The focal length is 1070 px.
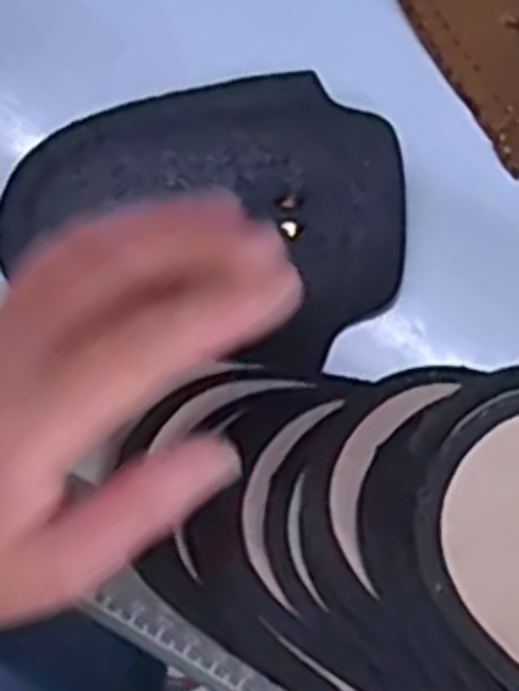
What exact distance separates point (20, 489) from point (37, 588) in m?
0.030

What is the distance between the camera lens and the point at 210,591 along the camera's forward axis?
32.1cm

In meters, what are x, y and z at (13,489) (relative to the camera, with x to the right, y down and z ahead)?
(-0.060, 0.035, 0.275)

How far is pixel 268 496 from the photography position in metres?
0.315

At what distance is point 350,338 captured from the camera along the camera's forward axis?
344 millimetres

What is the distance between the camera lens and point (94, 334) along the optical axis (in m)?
0.278

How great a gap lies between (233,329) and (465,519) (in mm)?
77

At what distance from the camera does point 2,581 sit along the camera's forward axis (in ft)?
0.938

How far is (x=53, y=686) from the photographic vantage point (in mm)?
491

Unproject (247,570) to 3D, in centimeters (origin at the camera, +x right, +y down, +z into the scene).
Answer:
(-0.3, 6.6, 31.6)

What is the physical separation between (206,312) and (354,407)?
6.0 cm

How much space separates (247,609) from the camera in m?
0.316

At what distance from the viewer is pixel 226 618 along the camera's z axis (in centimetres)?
31.8

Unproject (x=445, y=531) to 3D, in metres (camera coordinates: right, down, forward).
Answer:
(0.048, 0.048, 0.274)

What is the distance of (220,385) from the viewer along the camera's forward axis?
340mm

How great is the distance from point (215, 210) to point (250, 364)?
0.189 ft

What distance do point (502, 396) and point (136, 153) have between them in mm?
154
